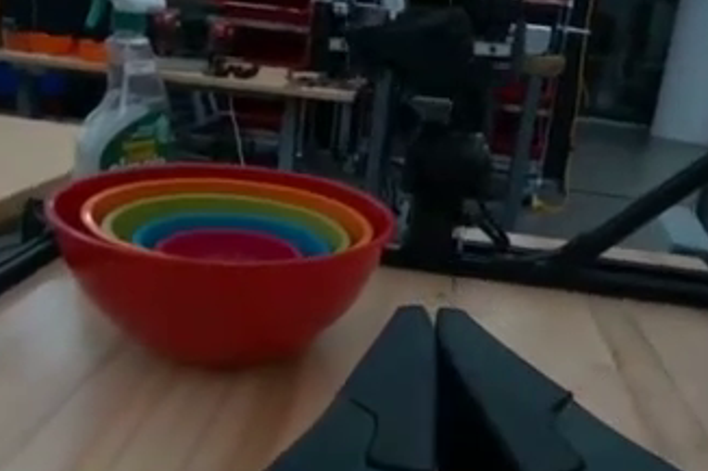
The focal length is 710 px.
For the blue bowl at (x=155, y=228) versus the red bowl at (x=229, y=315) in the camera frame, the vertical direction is up.
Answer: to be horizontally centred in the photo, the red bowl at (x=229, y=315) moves right.
